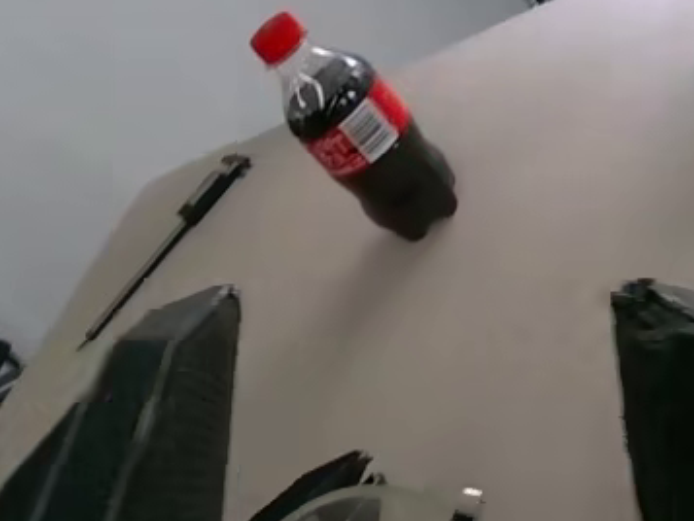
How far is the surface at (440, 187) from me, looking through this camera in cm? Round it. Just the number.

43

Out of the surface at (469, 263) and the surface at (10, 444), which one is the farther away?

surface at (10, 444)

depth of the surface at (372, 148)
In cm, please. Round it. Just the number.

41

